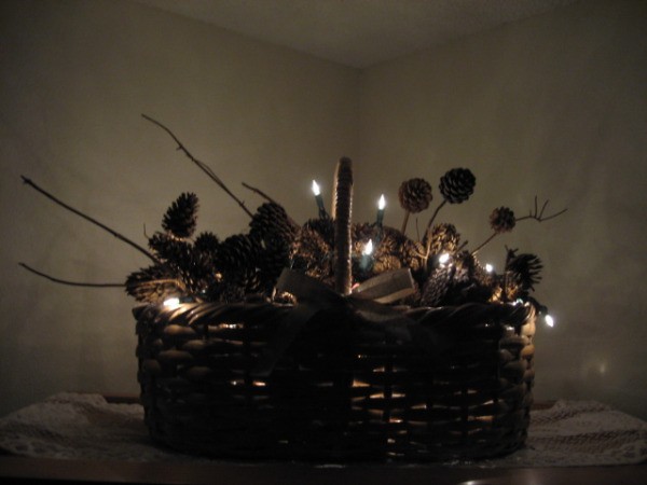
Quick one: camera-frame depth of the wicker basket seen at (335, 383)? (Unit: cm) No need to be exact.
It's roughly 90 cm from the lens.

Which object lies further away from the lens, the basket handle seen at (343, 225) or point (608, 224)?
My answer is point (608, 224).

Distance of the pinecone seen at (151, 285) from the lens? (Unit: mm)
It's about 1056 mm away.

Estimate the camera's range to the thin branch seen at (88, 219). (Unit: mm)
960 mm from the camera.

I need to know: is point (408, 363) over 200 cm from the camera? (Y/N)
N

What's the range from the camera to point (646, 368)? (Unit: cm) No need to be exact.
127 cm from the camera.

